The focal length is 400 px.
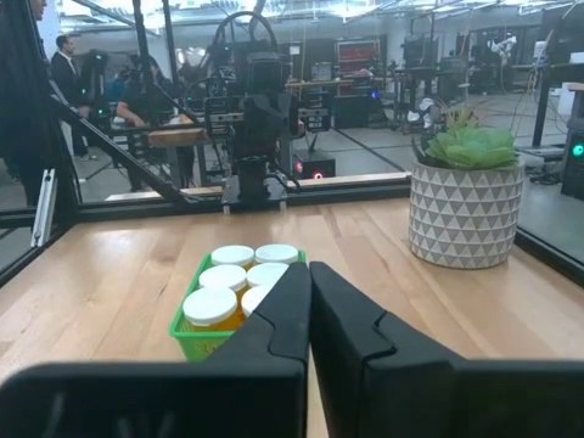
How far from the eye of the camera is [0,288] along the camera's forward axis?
0.507 meters

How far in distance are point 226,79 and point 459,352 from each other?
0.494 metres

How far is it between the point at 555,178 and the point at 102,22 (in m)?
3.948

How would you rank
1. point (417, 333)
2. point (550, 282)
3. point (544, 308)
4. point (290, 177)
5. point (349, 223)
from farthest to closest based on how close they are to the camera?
point (290, 177) > point (349, 223) > point (550, 282) > point (544, 308) > point (417, 333)

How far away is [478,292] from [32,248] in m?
0.661

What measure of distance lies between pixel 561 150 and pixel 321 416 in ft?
14.095

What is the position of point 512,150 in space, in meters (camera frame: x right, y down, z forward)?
(0.251, -0.078, 0.459)

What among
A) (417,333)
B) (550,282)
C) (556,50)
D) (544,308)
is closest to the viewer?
(417,333)

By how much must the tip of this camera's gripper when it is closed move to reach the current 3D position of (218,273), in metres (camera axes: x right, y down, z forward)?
(-0.077, 0.034, 0.270)

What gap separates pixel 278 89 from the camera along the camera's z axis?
58.2 centimetres

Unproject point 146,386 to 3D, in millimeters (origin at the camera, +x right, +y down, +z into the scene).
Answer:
(-13, 14, 33)

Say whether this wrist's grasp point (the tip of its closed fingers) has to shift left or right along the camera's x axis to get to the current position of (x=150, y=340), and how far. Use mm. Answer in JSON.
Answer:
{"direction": "left", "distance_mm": 149}

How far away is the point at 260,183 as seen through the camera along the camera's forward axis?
75.5 cm

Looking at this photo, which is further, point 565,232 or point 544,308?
point 565,232

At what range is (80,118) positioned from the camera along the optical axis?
0.686 metres

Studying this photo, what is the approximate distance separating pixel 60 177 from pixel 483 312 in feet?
2.345

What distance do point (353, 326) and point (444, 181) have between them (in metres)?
0.449

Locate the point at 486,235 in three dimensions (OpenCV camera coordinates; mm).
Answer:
(232, 20, 484)

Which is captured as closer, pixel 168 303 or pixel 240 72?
pixel 168 303

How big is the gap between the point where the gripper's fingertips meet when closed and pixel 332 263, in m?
0.430

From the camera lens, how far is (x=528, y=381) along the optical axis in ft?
0.115

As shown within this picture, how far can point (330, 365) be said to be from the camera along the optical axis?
0.082m

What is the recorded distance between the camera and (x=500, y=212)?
0.476 meters

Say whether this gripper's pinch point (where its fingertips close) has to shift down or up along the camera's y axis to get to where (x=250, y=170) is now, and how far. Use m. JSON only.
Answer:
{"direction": "up", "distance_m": 0.109}

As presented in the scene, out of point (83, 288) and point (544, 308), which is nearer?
point (544, 308)

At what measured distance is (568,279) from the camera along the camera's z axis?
469 mm

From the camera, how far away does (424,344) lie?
0.063m
